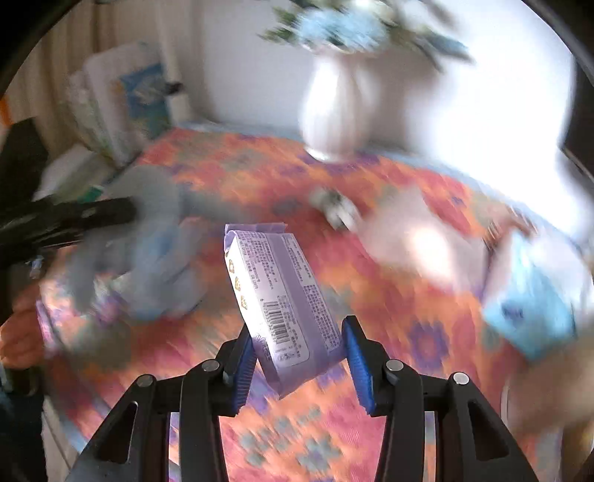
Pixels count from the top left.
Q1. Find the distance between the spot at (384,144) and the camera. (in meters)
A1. 0.341 meters

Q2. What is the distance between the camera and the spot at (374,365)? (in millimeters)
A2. 73 millimeters

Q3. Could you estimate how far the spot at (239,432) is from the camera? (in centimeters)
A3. 10.8 centimeters

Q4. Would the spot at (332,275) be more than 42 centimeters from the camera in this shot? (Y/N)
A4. N

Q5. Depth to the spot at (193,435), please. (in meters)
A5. 0.038 meters

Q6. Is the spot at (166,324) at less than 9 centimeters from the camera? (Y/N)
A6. N

